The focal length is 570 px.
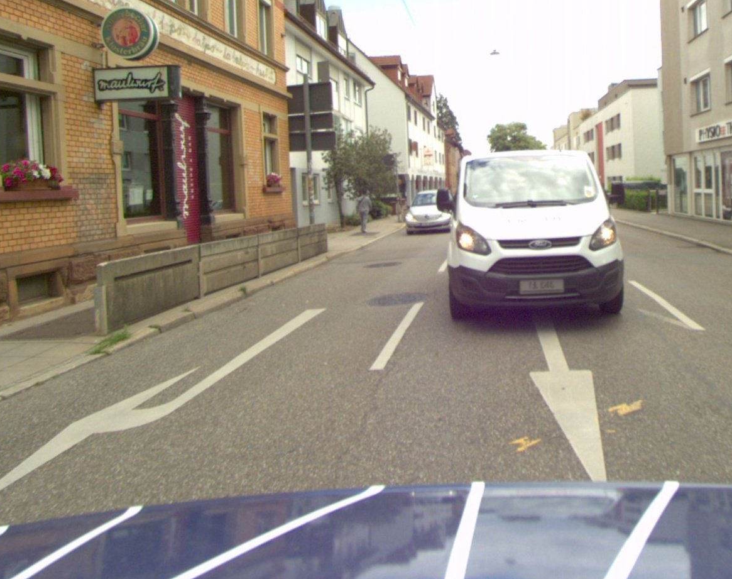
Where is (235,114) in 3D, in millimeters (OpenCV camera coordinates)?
(-3009, -4290, 14259)

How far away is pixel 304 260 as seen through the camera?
13.5m

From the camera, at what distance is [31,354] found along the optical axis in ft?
23.9

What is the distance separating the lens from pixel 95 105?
9379 millimetres

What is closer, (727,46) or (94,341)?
(94,341)

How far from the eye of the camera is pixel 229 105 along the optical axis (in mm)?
13586

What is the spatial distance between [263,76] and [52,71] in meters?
7.61

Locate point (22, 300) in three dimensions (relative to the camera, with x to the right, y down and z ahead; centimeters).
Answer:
(-436, 4, 871)

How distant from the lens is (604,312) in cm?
545

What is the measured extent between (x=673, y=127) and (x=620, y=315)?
19142mm

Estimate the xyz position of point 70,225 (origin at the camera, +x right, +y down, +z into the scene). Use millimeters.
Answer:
(-4102, -1003, 9204)

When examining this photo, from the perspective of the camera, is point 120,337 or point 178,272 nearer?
point 120,337

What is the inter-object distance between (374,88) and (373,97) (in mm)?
8715

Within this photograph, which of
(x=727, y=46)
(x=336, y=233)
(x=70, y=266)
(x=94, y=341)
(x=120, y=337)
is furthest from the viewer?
(x=336, y=233)

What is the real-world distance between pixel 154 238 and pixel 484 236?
7.19 metres

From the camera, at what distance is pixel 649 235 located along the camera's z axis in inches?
652

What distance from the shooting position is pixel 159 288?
26.9 feet

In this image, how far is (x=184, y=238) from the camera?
1206 centimetres

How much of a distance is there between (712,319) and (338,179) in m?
20.4

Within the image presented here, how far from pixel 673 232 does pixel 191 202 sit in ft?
43.7

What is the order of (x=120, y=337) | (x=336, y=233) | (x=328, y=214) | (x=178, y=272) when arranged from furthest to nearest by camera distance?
(x=328, y=214) > (x=336, y=233) > (x=178, y=272) > (x=120, y=337)

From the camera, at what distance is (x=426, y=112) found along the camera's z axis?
175 feet
